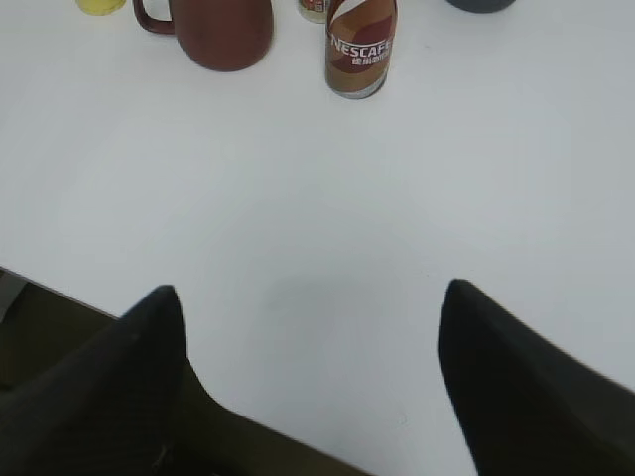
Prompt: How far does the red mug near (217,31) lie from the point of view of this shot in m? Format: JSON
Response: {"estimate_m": 0.400}

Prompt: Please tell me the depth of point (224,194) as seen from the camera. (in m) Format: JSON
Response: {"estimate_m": 0.383}

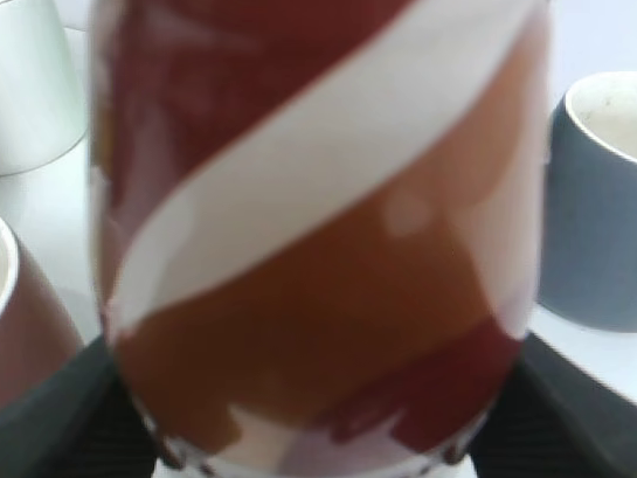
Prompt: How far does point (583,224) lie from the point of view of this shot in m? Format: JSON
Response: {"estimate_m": 0.214}

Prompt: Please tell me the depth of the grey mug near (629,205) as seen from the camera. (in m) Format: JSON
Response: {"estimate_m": 0.200}

